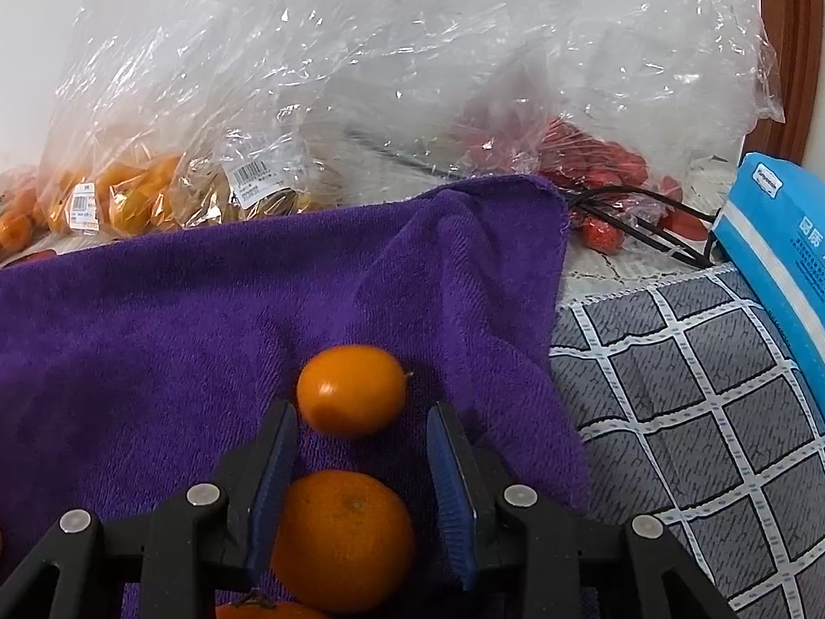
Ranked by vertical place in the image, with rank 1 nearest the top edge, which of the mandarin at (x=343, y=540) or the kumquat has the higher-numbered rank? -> the mandarin
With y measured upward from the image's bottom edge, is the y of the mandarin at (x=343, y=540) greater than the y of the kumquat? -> no
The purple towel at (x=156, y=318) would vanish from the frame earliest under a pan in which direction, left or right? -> right
